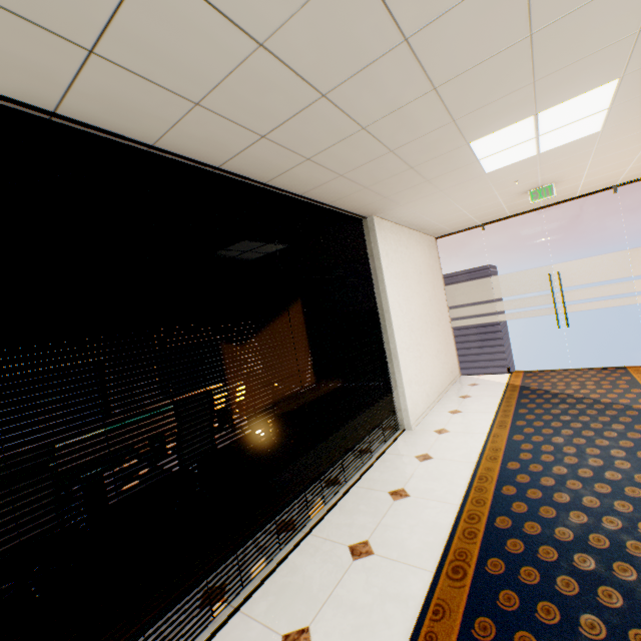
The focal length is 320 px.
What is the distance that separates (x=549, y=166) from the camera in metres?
3.75

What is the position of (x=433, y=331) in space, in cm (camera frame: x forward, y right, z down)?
(583, 205, 19)

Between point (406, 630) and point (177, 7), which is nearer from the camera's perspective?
point (177, 7)

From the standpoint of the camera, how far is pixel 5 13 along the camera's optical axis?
114cm

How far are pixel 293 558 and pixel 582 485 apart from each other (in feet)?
7.85

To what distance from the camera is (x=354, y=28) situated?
146 cm

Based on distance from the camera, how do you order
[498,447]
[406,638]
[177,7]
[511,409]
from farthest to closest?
[511,409] → [498,447] → [406,638] → [177,7]

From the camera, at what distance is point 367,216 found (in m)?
4.42

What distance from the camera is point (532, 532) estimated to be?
7.30 ft

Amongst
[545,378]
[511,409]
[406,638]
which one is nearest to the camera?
[406,638]

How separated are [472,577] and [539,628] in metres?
0.39

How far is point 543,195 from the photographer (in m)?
4.50

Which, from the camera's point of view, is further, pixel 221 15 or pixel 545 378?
pixel 545 378

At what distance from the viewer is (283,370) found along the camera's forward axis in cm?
282

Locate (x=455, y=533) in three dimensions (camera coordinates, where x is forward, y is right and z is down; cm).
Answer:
(235, 99, 156)

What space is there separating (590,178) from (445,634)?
564 cm

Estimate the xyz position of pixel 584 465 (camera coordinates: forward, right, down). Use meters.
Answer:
(2.89, 2.38, 1.30)

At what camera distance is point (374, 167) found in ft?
9.61

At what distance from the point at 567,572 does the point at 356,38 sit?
3.11m

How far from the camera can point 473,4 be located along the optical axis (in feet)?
4.74

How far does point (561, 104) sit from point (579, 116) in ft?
1.36

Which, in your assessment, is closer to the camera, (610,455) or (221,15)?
(221,15)

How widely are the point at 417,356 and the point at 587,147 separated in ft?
10.4
